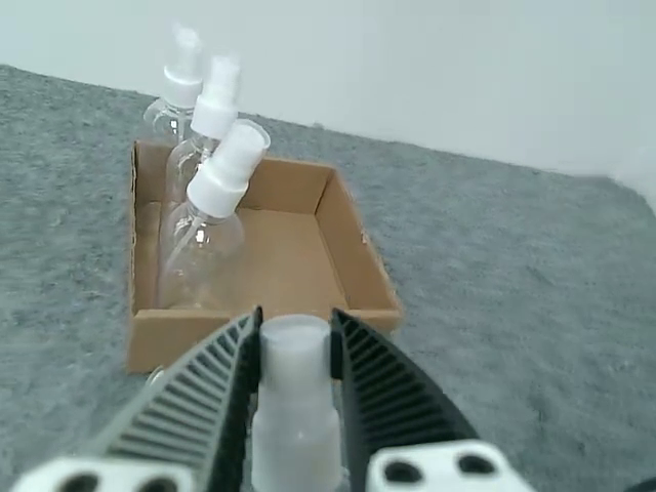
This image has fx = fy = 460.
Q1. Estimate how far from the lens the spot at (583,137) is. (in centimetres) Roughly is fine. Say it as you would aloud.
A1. Sixty-five centimetres

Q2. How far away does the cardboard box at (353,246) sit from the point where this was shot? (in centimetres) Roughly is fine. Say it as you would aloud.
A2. Thirty-six centimetres

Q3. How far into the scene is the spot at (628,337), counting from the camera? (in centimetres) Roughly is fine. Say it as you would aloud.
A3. Forty-two centimetres

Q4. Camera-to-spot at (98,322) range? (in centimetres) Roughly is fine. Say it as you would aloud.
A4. Twenty-seven centimetres

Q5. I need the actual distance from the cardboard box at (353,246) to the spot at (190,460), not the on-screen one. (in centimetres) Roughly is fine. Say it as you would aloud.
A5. Twenty-nine centimetres

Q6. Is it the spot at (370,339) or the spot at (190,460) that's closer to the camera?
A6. The spot at (190,460)

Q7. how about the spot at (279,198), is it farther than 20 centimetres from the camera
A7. Yes

